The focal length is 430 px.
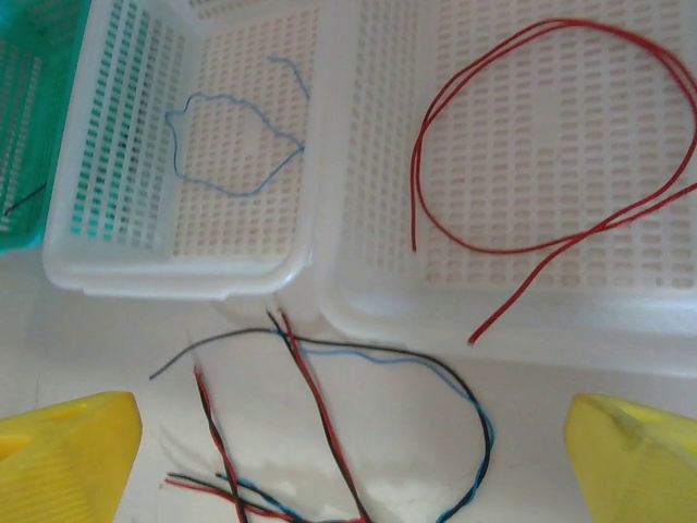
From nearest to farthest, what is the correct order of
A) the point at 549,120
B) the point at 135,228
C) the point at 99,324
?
the point at 549,120 → the point at 135,228 → the point at 99,324

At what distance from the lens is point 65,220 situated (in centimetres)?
37.7

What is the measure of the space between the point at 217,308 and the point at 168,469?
0.16 meters

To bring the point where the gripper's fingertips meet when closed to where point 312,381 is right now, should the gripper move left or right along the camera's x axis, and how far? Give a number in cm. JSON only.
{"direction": "left", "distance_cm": 3.0}

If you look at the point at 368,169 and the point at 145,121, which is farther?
the point at 145,121

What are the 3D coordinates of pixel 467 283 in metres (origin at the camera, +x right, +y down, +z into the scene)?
(0.090, 0.017, 0.319)

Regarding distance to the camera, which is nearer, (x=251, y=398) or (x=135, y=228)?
(x=251, y=398)

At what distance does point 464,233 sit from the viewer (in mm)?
327

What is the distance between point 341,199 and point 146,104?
29.7 centimetres

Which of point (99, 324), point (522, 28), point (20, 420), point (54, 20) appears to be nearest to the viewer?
point (20, 420)

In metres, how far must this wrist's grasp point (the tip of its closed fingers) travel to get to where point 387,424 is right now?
0.25

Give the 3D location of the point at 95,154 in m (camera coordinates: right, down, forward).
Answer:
(-0.236, -0.101, 0.400)

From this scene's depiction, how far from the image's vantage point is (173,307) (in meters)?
0.43

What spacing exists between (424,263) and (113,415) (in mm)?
273

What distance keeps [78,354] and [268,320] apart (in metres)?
0.25

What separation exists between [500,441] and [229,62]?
0.45m

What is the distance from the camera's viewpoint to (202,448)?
0.39m

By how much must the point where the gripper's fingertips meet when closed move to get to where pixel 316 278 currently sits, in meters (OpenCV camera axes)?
(-0.019, -0.023, 0.165)

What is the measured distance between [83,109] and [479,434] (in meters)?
0.44

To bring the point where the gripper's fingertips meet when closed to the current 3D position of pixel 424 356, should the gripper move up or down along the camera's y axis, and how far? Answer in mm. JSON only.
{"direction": "down", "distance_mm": 39}

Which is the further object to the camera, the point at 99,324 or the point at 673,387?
the point at 99,324

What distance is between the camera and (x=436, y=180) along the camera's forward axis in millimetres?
344

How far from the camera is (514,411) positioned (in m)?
0.29

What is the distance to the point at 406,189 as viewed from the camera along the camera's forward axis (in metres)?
0.34

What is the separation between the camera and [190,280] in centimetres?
29.6

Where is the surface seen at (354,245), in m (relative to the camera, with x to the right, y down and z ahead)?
(0.005, -0.010, 0.278)

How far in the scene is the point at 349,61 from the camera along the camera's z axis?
28.7 cm
